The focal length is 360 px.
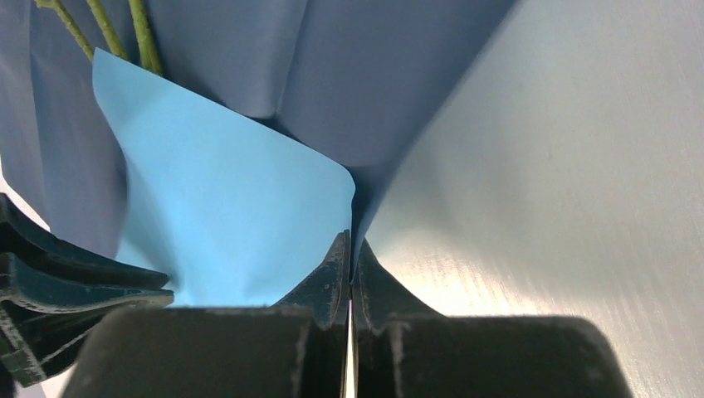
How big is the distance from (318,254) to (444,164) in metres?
0.080

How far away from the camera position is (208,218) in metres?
0.220

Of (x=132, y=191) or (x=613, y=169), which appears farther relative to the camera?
(x=132, y=191)

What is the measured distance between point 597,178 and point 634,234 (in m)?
0.021

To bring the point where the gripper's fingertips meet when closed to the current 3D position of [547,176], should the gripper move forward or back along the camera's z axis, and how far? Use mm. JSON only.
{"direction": "back", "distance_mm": 26}

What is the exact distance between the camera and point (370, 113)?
6.06 inches

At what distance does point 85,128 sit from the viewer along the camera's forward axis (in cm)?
28.9

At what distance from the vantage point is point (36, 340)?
0.191m

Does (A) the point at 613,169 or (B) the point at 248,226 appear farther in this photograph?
(B) the point at 248,226

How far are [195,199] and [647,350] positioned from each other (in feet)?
0.751

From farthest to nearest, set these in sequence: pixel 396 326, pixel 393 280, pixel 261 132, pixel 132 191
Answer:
1. pixel 132 191
2. pixel 261 132
3. pixel 393 280
4. pixel 396 326

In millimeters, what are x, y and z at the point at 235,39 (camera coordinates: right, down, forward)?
(-62, -83, 184)

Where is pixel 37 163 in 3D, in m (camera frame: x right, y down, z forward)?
(-0.326, -0.036, 0.363)

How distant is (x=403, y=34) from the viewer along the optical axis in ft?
0.456

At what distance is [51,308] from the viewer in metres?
0.176

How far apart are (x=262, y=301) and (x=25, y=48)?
32.5 centimetres

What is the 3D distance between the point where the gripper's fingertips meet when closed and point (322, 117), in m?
0.060

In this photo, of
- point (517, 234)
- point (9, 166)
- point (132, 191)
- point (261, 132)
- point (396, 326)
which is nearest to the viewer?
point (396, 326)

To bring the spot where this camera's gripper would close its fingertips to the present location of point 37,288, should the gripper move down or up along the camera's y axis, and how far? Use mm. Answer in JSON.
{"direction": "down", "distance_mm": 26}

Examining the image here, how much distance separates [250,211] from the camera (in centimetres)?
20.0

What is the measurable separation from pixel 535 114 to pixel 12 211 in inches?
9.47

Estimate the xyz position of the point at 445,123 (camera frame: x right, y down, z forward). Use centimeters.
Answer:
(3.5, -2.9, 13.8)

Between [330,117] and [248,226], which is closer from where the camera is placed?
[330,117]

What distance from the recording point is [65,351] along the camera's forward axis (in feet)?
0.684

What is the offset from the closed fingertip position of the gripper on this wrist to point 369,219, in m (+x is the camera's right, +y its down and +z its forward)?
(0.008, -0.008, 0.017)

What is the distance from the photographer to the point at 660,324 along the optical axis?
116mm

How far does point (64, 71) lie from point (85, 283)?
189 mm
